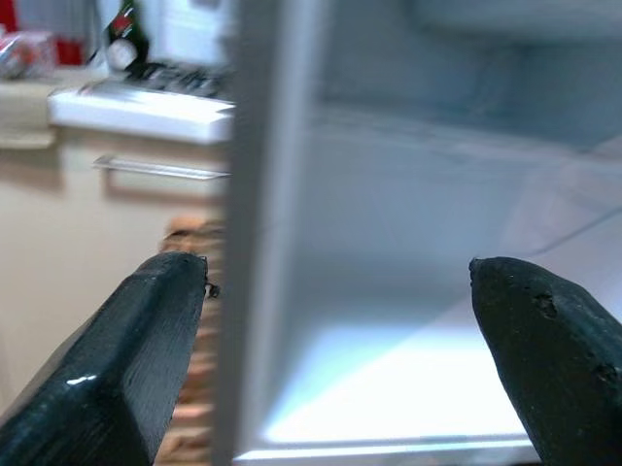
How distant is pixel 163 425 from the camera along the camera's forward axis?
7.4 cm

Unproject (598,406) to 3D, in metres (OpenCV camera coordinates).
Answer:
(0.044, 0.028, 0.060)

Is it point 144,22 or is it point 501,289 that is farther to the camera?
point 144,22

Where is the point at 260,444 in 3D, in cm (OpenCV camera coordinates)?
(-3.1, 14.0, 25.0)

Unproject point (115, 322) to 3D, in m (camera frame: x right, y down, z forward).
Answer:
(-0.032, 0.016, 0.065)

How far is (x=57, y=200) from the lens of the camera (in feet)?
1.99

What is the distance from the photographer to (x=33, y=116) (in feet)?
1.77

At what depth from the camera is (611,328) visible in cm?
6.4

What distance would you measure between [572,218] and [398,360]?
252mm

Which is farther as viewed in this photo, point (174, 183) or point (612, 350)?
point (174, 183)

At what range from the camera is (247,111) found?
0.567ft

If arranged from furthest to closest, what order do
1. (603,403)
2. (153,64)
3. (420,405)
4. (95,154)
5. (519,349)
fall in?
(153,64)
(95,154)
(420,405)
(519,349)
(603,403)

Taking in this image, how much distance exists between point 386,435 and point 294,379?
0.07 m

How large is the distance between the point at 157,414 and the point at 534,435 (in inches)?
2.82

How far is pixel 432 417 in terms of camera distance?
0.28 metres

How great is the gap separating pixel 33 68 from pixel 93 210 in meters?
0.23

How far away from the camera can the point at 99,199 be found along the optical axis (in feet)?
2.01

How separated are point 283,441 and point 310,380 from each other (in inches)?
2.10

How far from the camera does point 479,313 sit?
0.10 metres

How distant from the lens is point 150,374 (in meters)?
0.07

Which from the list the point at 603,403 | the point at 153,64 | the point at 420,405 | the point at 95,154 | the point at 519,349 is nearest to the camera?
the point at 603,403

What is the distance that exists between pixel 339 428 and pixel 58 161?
0.56 metres
